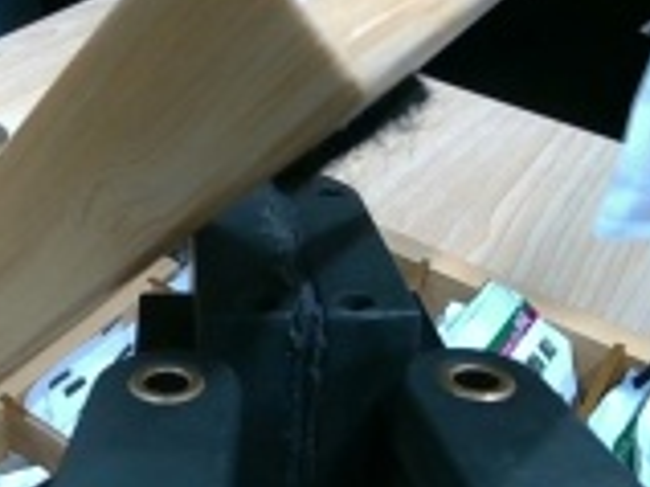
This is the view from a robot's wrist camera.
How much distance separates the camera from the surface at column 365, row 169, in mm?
512
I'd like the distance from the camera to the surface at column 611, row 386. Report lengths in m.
0.301
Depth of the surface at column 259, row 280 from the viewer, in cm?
9.0
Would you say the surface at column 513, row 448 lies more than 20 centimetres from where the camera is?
no
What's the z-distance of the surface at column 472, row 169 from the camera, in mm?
525
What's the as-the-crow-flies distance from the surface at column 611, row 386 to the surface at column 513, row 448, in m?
0.242
